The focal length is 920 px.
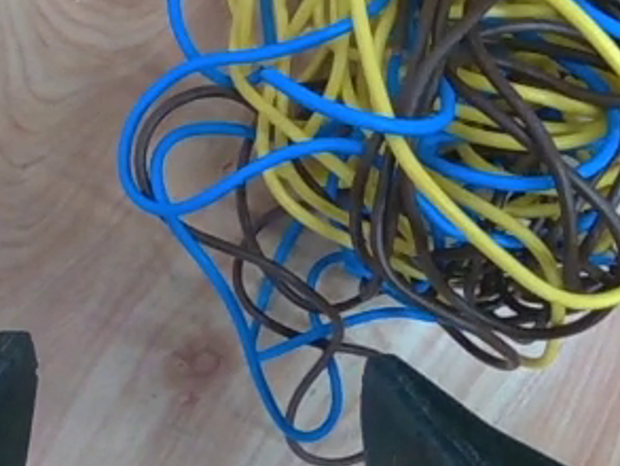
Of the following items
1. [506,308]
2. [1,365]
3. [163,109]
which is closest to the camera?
[1,365]

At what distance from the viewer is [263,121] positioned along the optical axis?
142 millimetres

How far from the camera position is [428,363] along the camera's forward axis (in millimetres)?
191

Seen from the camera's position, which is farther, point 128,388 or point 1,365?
point 128,388

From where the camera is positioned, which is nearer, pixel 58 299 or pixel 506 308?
pixel 506 308

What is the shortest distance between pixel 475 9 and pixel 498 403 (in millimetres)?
99

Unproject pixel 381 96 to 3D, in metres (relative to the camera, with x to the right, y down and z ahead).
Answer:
(0.009, -0.018, 0.122)

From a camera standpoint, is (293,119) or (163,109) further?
(163,109)

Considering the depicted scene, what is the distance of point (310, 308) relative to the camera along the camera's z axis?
175 mm

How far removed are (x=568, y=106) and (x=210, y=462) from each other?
4.20 inches

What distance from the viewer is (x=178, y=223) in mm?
170

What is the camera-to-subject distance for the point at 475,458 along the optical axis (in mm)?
99

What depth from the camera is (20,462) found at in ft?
0.458

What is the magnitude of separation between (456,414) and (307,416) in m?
0.081

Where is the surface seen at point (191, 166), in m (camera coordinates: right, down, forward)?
(-0.023, -0.013, 0.173)

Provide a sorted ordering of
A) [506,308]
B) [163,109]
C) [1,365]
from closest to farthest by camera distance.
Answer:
[1,365] < [506,308] < [163,109]

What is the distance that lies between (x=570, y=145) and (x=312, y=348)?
0.242 ft

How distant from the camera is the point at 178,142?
0.563ft

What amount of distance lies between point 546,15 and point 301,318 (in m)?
0.080

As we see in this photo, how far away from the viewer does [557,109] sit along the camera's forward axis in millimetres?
134

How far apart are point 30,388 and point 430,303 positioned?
66mm

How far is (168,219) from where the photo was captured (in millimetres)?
169

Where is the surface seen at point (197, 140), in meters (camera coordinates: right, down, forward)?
(-0.022, -0.017, 0.172)
